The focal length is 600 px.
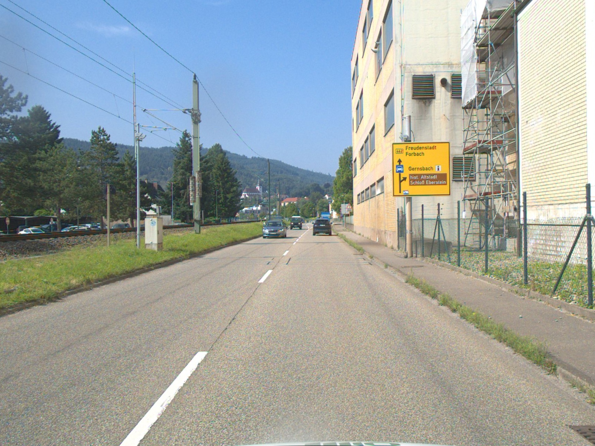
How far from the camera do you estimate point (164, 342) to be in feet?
26.0

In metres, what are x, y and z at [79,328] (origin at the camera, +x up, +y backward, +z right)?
(-1.49, -9.05, -3.24)

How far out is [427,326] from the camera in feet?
29.7

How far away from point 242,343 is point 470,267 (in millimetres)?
9863

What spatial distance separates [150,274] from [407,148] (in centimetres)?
1074

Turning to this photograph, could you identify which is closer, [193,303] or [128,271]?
[193,303]

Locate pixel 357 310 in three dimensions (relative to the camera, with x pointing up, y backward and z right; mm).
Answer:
(-1488, -10633, 1074)

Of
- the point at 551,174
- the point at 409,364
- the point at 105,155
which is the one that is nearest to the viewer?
the point at 409,364

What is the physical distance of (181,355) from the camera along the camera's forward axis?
710 centimetres

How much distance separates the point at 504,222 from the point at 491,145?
4.85 m

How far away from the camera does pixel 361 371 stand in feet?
20.7

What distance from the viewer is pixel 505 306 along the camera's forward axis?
10237 mm

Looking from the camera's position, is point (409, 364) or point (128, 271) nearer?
point (409, 364)

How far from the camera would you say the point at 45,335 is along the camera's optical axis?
8.49 m

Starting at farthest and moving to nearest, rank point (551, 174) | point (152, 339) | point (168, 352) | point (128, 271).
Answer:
point (128, 271), point (551, 174), point (152, 339), point (168, 352)

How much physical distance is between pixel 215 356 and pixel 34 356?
7.11 feet

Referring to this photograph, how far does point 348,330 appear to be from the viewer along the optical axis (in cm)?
874

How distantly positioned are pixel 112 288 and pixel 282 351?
27.2ft

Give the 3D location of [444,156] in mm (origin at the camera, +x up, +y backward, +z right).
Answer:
(2442, -22883, 5641)

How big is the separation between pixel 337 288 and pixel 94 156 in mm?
62963

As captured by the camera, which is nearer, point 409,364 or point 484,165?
point 409,364

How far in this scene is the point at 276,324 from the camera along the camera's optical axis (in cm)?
918

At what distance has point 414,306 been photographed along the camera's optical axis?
1109cm
